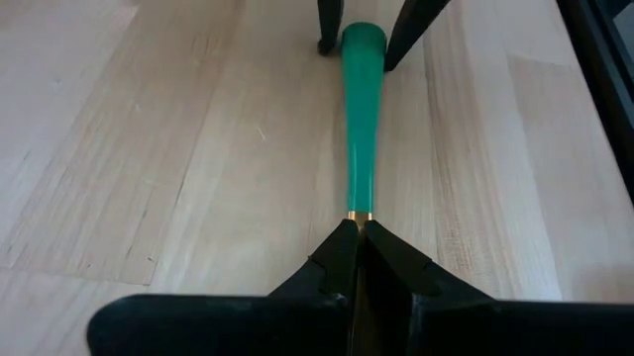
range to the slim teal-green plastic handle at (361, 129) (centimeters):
11
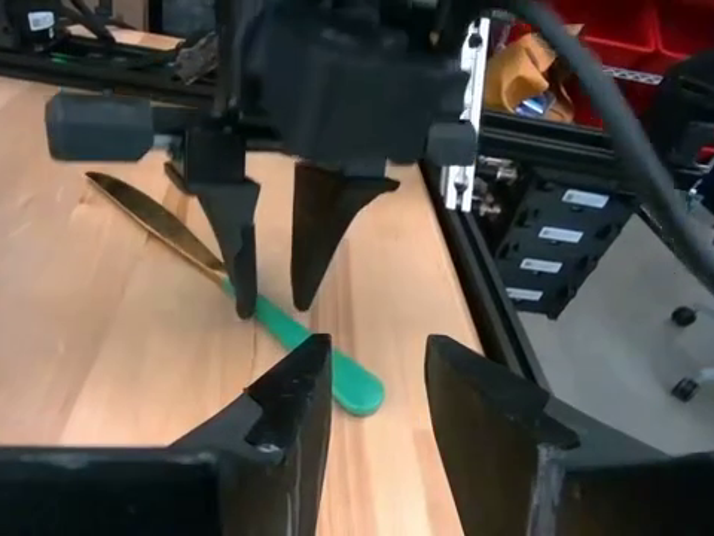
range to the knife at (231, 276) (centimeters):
22
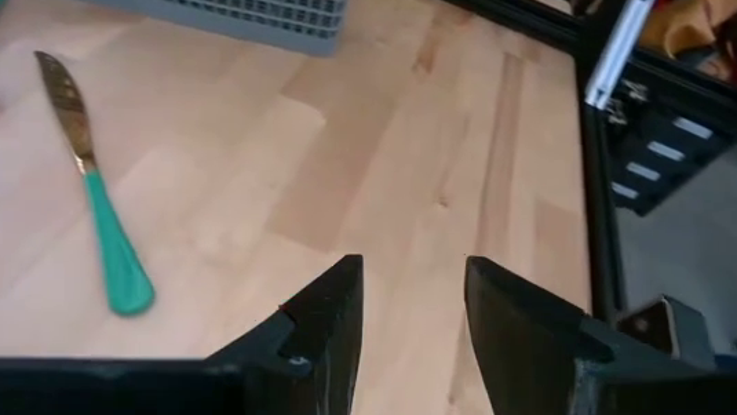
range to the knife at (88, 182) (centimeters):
27
